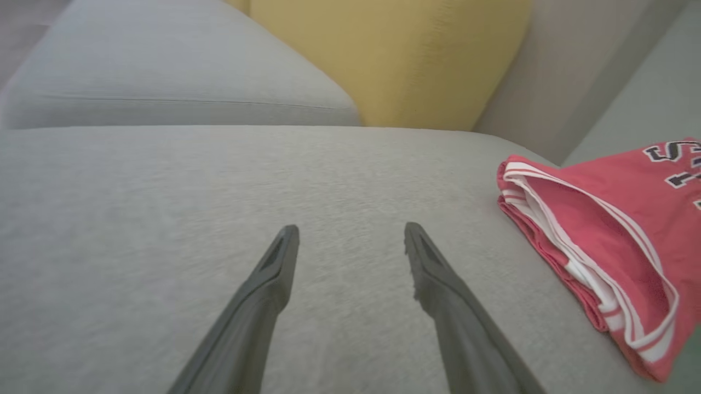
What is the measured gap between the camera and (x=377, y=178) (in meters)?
0.248

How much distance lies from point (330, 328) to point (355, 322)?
13 mm

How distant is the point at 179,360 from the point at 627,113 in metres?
0.976

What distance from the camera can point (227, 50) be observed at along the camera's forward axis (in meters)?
0.506

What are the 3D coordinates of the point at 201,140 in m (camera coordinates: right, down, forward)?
(-0.131, -0.060, 0.233)

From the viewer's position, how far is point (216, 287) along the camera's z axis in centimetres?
12.9

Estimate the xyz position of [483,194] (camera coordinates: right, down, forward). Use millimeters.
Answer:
(142, -15, 282)

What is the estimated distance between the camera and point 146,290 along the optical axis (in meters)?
0.119

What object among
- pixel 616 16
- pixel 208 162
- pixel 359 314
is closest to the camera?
pixel 359 314

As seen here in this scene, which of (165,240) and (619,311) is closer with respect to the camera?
(165,240)

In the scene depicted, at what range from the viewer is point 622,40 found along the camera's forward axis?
0.492 m

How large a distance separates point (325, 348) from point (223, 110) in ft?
1.343

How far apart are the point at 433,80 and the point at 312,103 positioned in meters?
0.249

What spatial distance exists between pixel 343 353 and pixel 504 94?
0.777m

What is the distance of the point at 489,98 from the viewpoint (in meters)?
0.689

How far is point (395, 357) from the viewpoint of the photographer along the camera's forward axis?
12.7cm

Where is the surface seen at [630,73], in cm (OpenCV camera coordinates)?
(66.4, -32.4, 59.2)

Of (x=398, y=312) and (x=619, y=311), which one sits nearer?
(x=398, y=312)

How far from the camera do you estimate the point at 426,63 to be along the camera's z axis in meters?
0.516

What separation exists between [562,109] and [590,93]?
0.195 feet

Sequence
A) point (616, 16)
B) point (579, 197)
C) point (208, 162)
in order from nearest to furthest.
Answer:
point (208, 162)
point (579, 197)
point (616, 16)

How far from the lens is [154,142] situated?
21.6 centimetres

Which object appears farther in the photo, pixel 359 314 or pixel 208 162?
pixel 208 162
